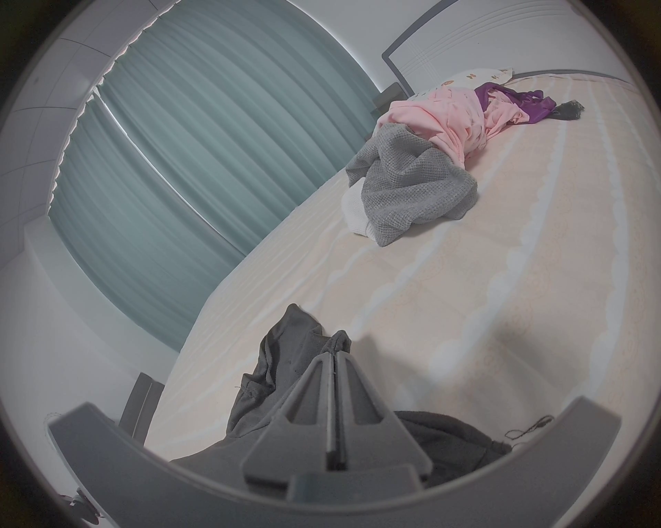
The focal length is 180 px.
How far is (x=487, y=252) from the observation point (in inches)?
4.28

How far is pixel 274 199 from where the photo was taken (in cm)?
123.8

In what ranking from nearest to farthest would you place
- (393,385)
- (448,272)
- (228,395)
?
(393,385) → (448,272) → (228,395)

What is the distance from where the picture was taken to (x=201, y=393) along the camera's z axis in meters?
0.243

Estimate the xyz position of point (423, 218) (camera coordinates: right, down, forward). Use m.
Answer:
(0.090, -0.044, 0.156)

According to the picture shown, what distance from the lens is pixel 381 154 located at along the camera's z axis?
0.180 metres

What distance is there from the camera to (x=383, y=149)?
176 millimetres

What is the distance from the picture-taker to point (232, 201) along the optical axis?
1.173 m

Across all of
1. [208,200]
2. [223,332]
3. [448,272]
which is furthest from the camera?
[208,200]

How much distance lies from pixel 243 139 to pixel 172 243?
1.022 metres

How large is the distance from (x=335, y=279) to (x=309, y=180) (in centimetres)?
121.3

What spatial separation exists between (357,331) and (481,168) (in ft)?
0.815

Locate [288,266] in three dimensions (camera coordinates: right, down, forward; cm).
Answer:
(-8.8, 0.6, 37.1)

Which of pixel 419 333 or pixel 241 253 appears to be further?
pixel 241 253

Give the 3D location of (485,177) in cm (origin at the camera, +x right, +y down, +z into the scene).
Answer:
(18.3, -10.2, 15.6)

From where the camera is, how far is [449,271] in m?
0.124

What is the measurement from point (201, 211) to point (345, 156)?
1.174 metres

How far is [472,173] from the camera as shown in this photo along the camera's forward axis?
0.176m

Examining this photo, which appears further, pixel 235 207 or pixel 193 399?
pixel 235 207

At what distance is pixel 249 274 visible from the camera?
60.1cm

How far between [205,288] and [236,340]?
149.0cm

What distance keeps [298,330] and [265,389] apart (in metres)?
0.070

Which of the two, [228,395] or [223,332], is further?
[223,332]
